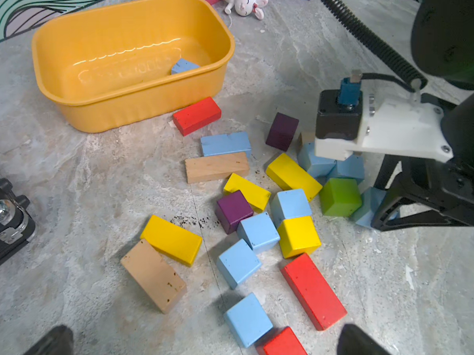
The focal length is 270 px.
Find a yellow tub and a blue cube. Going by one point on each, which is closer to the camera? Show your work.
Yellow tub: at (107, 53), depth: about 41.3 cm
Blue cube: at (247, 320), depth: about 22.5 cm
Comparison: 22.5 < 41.3
Answer: blue cube
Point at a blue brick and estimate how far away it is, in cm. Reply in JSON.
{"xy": [290, 204], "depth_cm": 27.9}
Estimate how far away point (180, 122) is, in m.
0.35
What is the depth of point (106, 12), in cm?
37.6
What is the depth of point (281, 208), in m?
0.28
